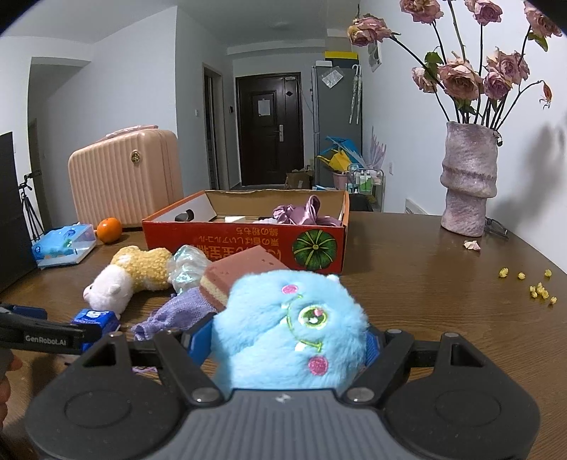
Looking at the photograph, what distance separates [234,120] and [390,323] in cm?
482.5

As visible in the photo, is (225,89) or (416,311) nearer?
(416,311)

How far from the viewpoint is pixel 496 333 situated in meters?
0.218

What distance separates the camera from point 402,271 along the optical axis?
0.357 meters

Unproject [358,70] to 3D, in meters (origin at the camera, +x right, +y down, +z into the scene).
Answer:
(0.827, -2.083, 2.340)

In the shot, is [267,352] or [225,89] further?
[225,89]

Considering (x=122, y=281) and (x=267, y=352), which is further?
(x=122, y=281)

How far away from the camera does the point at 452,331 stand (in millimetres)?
236

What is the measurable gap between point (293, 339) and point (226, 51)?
496.8 centimetres

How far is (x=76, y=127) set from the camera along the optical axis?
2351mm

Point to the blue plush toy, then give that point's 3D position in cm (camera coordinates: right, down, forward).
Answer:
(290, 329), at (0.3, 3.1, 10.9)

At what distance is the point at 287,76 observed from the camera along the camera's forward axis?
3904mm

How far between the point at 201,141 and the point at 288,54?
7.879 feet

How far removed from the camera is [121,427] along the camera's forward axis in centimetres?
3.8

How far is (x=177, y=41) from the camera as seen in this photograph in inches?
78.48

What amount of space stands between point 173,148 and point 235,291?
0.579 m

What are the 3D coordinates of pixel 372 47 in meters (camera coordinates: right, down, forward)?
(0.748, -1.759, 1.615)

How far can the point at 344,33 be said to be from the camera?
8.411ft

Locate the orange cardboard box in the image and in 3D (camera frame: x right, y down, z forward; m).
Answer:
(244, 241), at (-0.055, -0.020, 0.362)
